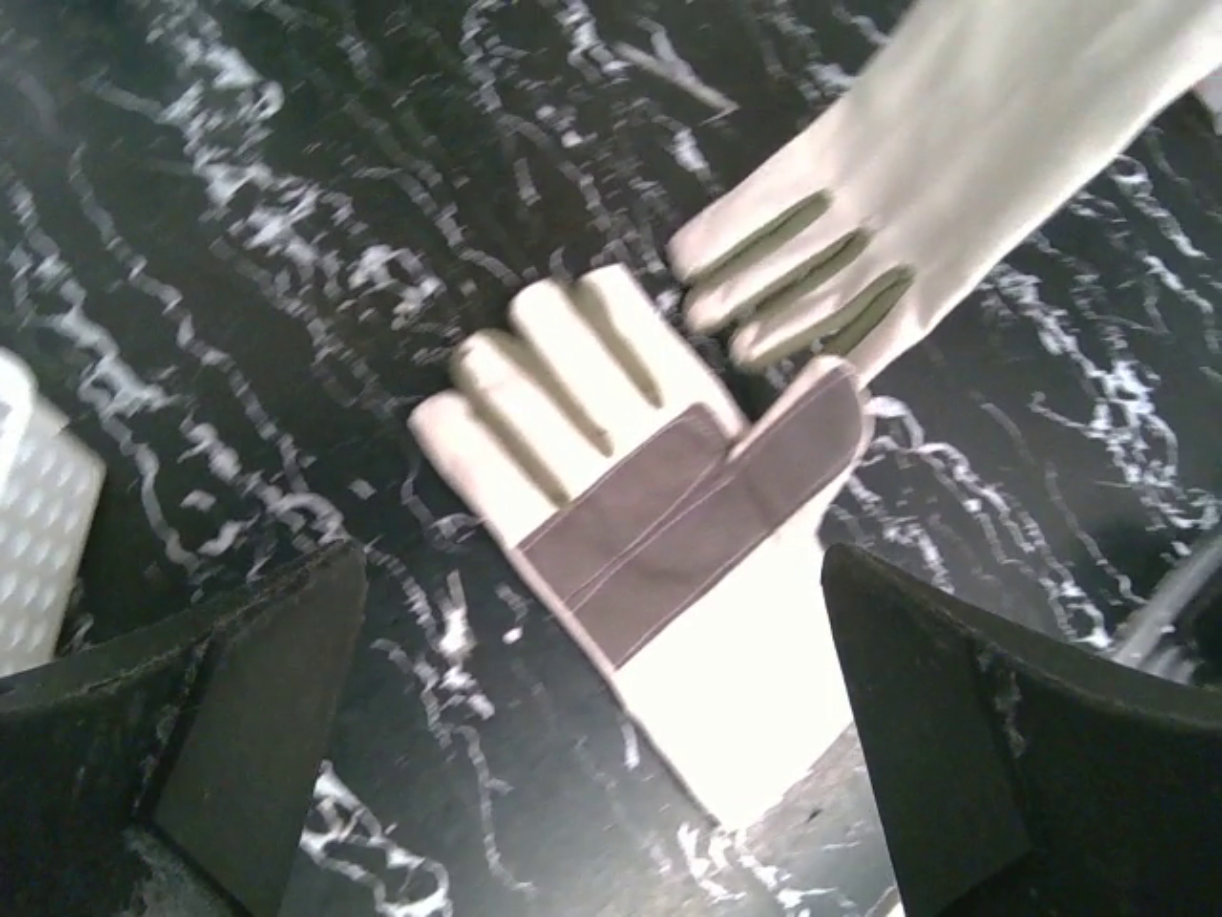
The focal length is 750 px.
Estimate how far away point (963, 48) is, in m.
0.282
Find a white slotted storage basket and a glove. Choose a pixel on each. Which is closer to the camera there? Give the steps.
White slotted storage basket: at (48, 472), depth ≈ 26.7 cm
Glove: at (659, 516), depth ≈ 36.6 cm
Compare the depths: 26.7 < 36.6
Closer: white slotted storage basket
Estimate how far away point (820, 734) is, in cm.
35.2
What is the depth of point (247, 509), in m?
0.329
